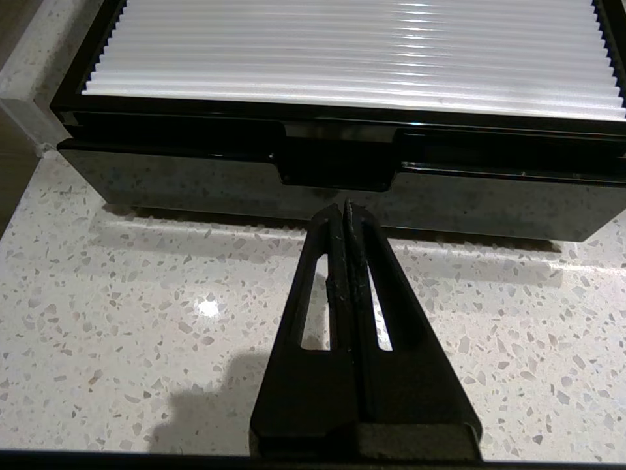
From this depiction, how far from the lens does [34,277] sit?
195mm

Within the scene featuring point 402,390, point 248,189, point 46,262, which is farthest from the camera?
point 46,262

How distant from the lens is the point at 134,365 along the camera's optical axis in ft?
0.57

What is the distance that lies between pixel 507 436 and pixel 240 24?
7.53 inches

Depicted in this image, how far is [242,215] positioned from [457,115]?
109 mm

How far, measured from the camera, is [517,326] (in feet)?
0.59

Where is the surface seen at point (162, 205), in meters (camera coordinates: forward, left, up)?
(0.191, 0.068, 0.013)

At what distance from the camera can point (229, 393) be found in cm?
16.9

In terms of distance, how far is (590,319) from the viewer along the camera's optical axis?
0.18 meters

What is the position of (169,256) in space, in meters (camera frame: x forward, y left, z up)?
(0.198, 0.067, -0.010)

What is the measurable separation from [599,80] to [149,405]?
20.9cm

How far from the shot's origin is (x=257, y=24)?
6.76 inches

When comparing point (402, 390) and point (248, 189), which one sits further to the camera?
point (248, 189)

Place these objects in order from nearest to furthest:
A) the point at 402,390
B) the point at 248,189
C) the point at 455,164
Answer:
the point at 402,390
the point at 455,164
the point at 248,189

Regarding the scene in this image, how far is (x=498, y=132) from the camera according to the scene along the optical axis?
0.14 meters

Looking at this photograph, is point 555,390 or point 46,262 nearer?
point 555,390

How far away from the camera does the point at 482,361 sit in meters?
0.17

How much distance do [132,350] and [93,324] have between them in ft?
0.07

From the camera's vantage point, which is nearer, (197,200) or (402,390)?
(402,390)

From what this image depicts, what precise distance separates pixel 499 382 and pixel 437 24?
0.14 meters

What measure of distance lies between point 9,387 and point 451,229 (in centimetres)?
19.6

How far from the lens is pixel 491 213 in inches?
6.60

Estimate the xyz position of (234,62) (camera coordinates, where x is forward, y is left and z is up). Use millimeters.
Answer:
(162, 30, 65)
